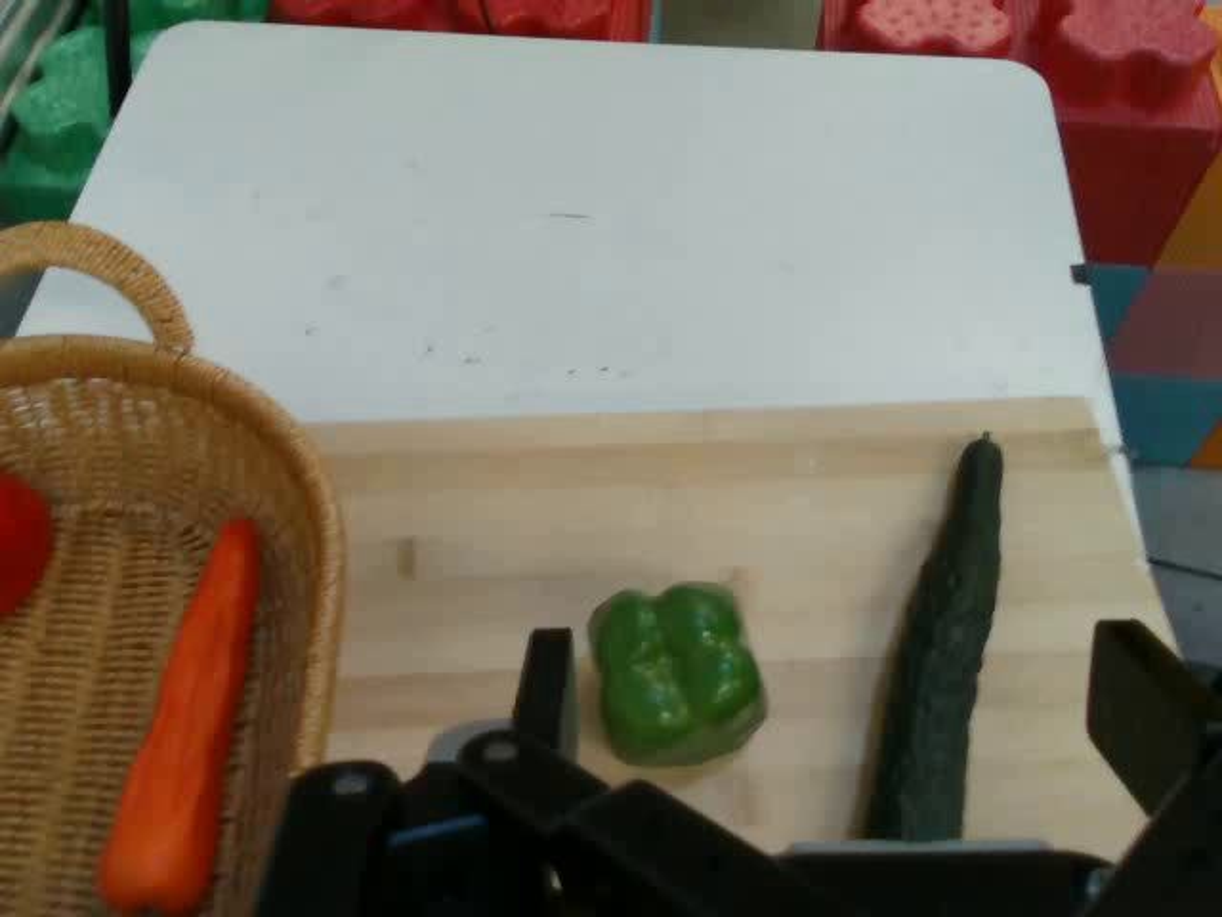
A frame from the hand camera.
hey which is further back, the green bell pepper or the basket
basket
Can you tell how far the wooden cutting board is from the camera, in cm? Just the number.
53.4
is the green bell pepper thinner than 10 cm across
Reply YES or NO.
YES
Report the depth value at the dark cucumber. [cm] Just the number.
47.6
